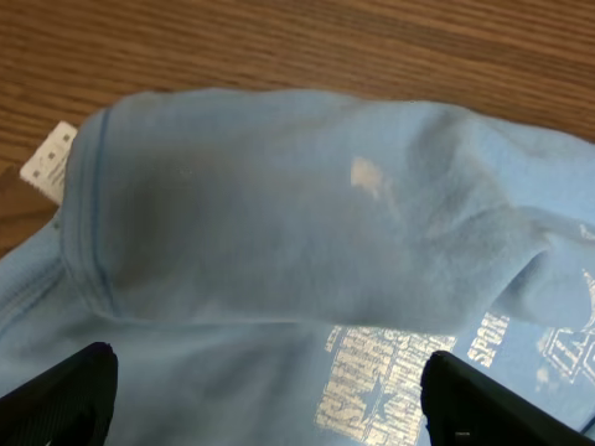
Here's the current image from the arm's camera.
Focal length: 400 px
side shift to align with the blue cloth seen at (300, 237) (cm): right: 1.1
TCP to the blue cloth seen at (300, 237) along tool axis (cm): 6.3
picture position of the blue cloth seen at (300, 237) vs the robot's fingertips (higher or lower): higher
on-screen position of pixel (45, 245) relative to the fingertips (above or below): above
